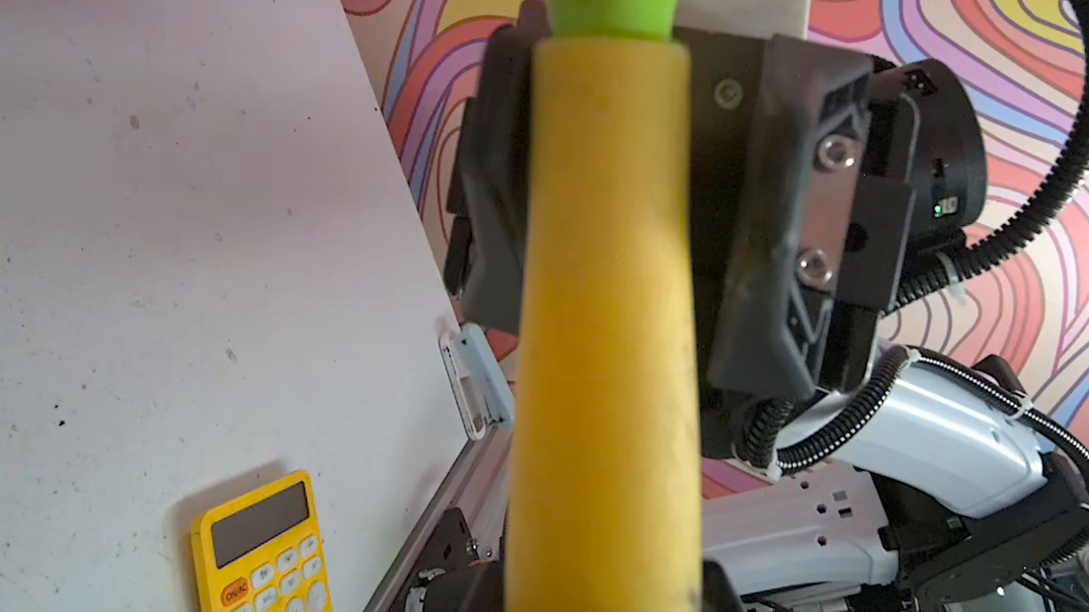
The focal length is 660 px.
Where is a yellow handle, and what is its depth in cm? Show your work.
Position in the image: (602, 480)
Opposite edges: (515, 433), (696, 436)
Apparent size = √((696 − 515)² + (436 − 433)²) = 181 px
Physical size ≈ 2.1 cm
Distance from the camera = focal length × physical size / apparent size = 660 × 2.1 / 181 = 7.7 cm
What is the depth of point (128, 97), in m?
0.368
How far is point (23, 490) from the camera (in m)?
0.263
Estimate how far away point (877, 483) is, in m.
0.436
